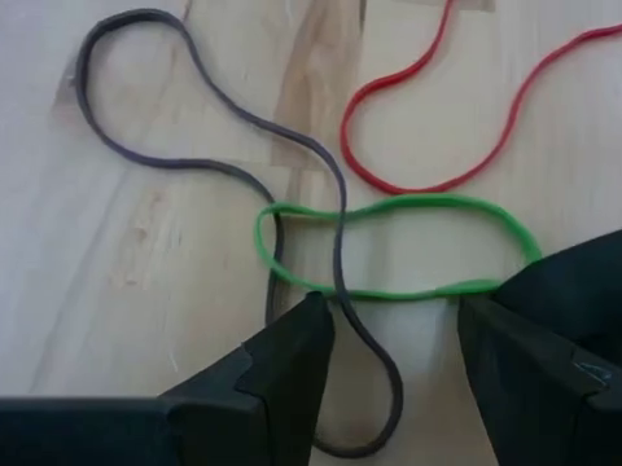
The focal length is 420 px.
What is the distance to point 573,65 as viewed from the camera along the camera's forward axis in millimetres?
124

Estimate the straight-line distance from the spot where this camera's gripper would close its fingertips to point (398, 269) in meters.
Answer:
0.011

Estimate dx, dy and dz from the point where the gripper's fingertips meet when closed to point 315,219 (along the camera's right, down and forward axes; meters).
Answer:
(-0.020, -0.024, 0.006)

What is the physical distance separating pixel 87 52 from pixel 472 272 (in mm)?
127

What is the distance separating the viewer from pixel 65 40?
0.131 m

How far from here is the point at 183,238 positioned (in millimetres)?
114

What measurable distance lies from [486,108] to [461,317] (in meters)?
0.064

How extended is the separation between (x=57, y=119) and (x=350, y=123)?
0.082 metres

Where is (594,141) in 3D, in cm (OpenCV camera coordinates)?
(8.5, -2.8, 11.7)

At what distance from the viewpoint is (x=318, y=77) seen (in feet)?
0.412

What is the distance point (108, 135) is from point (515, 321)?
115mm

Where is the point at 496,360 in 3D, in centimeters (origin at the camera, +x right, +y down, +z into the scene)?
(3.7, 2.5, 7.9)

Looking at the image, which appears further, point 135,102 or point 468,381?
point 135,102

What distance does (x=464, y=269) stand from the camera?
109 mm

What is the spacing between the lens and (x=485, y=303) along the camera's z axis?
93 mm

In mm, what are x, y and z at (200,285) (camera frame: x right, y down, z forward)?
(-28, 13, 110)

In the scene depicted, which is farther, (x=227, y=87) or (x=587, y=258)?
(x=227, y=87)

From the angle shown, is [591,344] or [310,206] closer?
[591,344]

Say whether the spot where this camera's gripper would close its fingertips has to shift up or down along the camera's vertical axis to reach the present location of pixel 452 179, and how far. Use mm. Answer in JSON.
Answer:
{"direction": "up", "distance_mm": 35}

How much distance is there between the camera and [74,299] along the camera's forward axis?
0.111 m

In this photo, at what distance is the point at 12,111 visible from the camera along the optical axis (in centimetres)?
12.6

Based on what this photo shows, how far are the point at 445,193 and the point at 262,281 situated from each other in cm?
5.5

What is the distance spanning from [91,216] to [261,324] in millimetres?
53

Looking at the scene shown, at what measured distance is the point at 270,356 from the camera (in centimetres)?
7.1

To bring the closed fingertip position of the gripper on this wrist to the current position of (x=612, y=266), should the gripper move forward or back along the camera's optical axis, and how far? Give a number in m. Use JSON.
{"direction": "back", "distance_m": 0.021}
